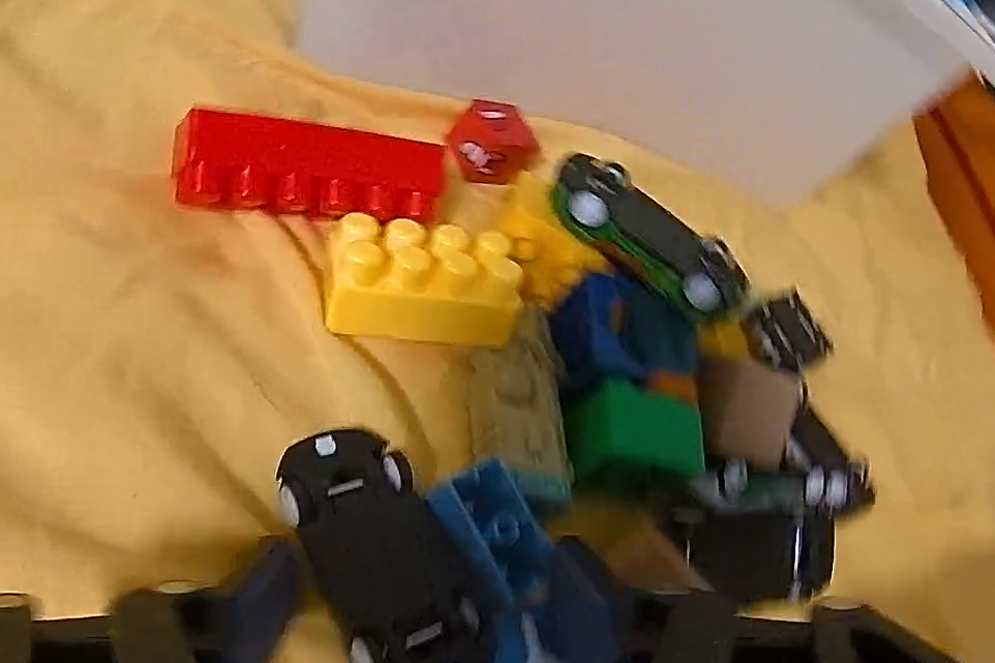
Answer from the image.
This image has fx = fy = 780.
- If a scanner swept across the photo starting from its left edge, which would it reach first, the green block at pixel (632, 440) or the black car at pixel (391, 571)?
= the black car
- To shift the view from the black car toward the green block at pixel (632, 440), should the camera pan left or right?
= right
- Turn the image upside down: which of the green block at pixel (632, 440) or the black car would now appear lower?
= the green block
- If fog creeps into the image from the bottom edge, which of the green block at pixel (632, 440) or the black car is swallowed first?
= the black car
